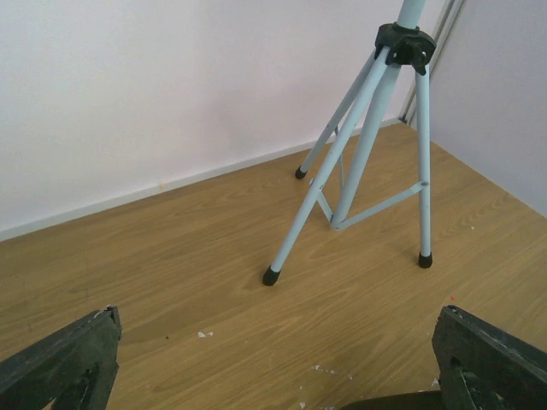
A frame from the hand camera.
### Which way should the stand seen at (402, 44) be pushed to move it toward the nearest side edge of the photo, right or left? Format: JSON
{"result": "right"}

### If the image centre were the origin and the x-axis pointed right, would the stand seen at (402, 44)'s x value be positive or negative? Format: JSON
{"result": "positive"}

